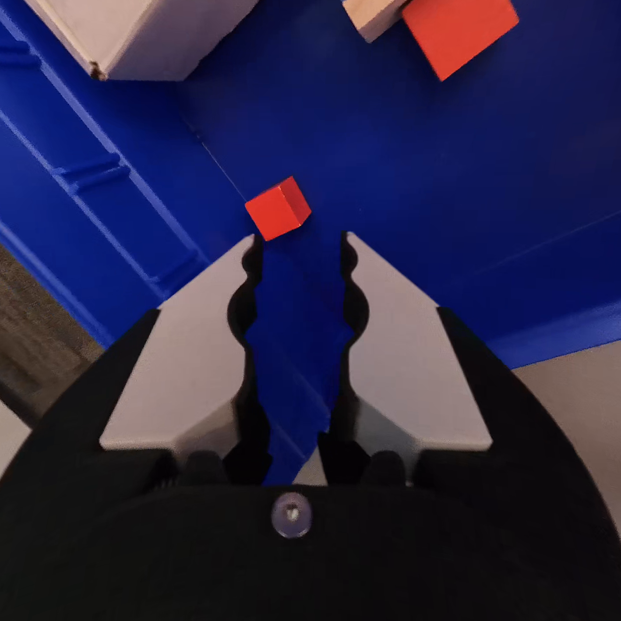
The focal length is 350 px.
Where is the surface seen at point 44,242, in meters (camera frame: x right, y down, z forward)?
(-0.081, -0.021, 0.103)

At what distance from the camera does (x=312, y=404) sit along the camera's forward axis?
173mm

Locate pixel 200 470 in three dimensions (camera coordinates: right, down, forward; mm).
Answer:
(-19, 26, 62)

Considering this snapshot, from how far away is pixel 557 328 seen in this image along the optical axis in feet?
0.418

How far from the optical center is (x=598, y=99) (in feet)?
0.401

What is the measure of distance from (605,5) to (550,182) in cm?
5.9

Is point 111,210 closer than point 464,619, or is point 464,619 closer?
point 464,619

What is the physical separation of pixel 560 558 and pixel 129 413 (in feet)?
0.239

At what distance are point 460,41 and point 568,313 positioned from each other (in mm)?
98

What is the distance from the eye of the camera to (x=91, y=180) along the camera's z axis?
11.7 centimetres

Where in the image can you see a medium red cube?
(458, 12)

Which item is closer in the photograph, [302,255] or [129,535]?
[129,535]

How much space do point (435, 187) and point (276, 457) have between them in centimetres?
13.3

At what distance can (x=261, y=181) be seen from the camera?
0.172 metres

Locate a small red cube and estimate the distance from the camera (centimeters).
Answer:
(278,208), 15.9 centimeters

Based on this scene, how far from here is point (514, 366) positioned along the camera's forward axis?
0.138m

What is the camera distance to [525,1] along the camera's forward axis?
0.111 m

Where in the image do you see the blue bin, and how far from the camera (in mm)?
(474,190), 150 mm

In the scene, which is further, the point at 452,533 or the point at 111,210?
the point at 111,210

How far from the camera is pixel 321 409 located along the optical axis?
176 mm
